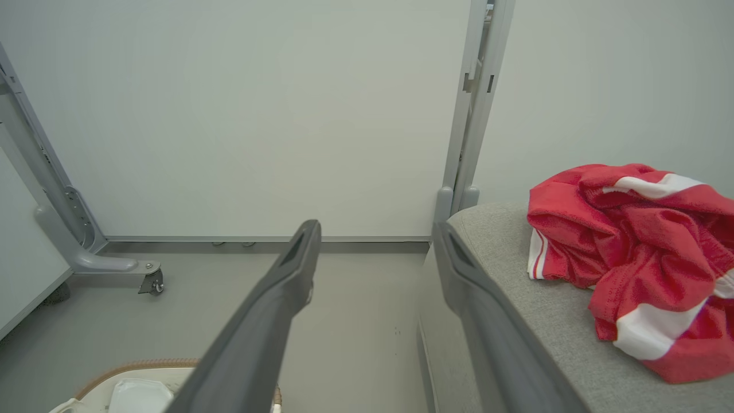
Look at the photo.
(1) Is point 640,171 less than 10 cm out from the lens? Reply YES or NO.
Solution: NO
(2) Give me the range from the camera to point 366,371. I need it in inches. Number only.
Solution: 22
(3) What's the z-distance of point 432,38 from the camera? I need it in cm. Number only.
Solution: 56
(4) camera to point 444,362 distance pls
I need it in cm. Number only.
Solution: 37
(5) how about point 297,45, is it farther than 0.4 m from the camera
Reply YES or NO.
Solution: YES
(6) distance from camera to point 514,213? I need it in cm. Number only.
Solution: 41
